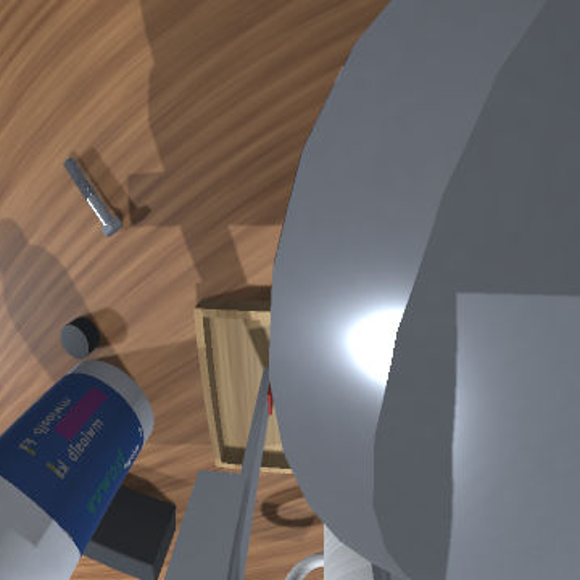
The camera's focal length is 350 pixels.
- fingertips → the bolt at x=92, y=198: 13 cm
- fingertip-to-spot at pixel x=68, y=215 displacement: 12 cm to the left, 8 cm up, 1 cm forward
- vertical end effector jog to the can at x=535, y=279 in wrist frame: 8 cm up
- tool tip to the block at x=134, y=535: 16 cm
